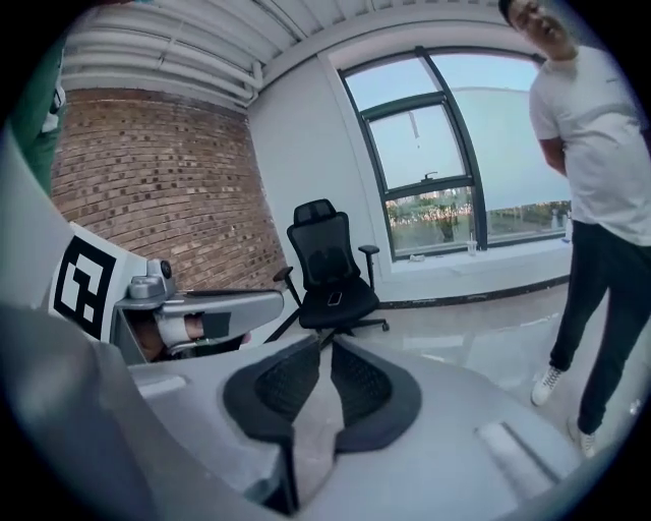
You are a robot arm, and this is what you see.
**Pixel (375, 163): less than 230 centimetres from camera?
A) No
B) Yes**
B

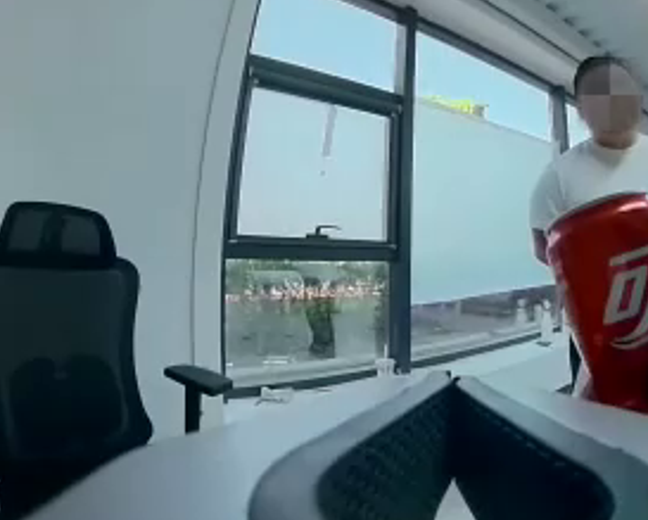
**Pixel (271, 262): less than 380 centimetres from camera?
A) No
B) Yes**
B

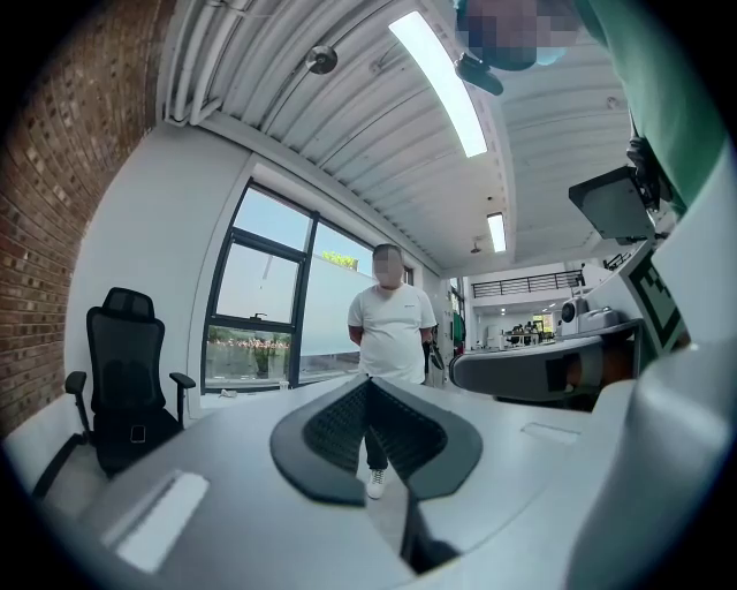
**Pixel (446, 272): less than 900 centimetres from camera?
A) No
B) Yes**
B

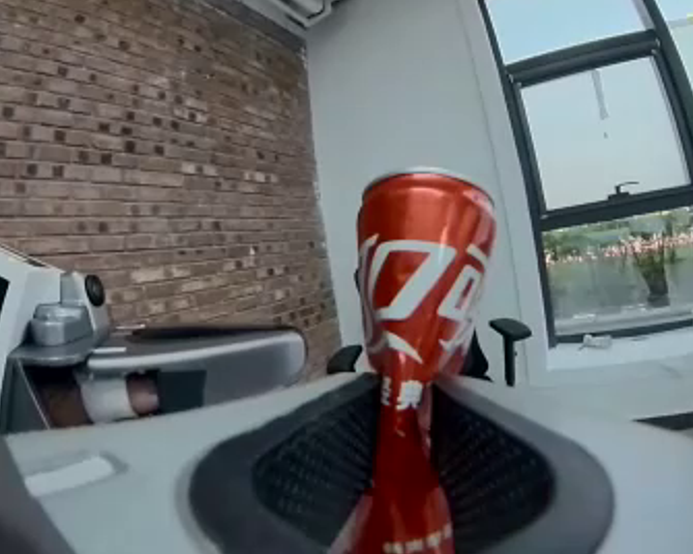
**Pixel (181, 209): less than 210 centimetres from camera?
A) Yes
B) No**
A

